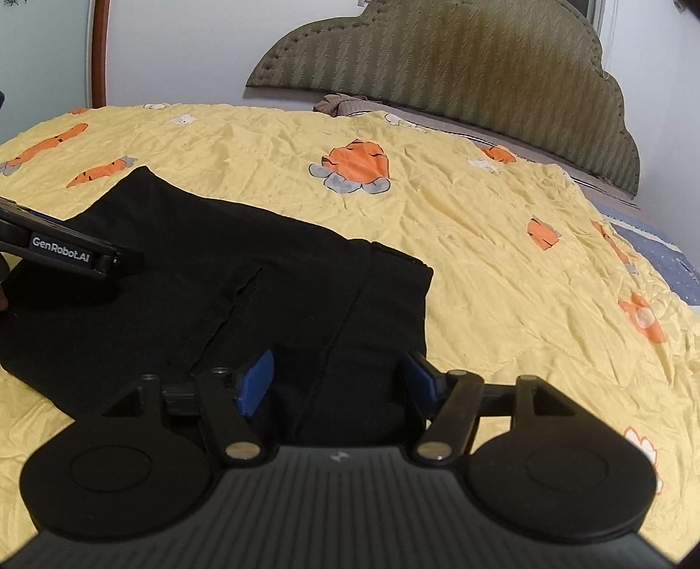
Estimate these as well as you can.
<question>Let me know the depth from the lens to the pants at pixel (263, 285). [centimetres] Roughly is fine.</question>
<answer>19 cm</answer>
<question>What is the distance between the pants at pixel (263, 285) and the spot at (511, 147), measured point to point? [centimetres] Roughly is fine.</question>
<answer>132 cm</answer>
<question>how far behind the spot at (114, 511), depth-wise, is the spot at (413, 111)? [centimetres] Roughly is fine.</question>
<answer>113 cm</answer>
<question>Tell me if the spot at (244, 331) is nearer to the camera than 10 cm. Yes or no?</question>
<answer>no</answer>
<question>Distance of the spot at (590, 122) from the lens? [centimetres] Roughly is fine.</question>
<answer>112 cm</answer>
